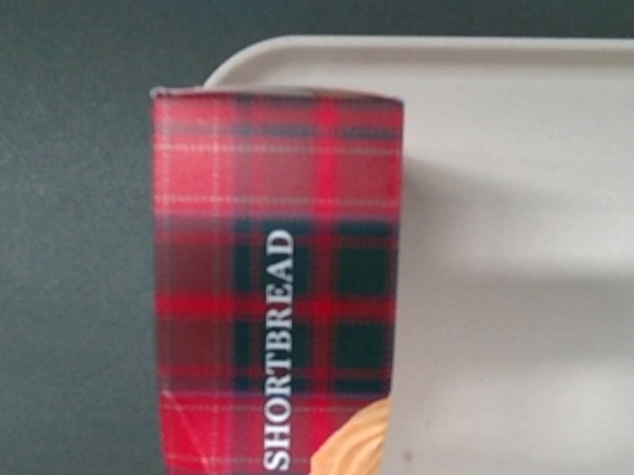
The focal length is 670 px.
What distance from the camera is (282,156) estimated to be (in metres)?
0.108

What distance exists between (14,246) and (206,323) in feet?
0.437

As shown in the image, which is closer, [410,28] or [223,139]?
[223,139]

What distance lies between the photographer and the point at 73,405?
0.710ft

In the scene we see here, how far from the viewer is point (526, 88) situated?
0.216 metres

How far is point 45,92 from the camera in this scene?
0.709 ft

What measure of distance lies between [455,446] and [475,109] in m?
0.109

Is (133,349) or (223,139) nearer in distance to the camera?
(223,139)

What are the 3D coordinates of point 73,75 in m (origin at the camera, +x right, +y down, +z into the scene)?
(-0.075, -0.050, 0.216)

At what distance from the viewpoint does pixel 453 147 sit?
0.707ft

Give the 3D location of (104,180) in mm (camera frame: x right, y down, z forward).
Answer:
(-67, -17, 216)

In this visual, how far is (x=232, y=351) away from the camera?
10.9 cm

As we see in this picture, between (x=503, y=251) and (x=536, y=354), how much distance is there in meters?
0.036

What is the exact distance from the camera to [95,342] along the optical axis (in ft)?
0.710

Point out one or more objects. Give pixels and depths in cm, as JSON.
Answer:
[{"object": "box", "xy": [272, 360], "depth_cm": 11.0}]

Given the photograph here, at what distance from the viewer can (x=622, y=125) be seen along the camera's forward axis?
21.6cm

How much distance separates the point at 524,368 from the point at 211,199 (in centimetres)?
14.6
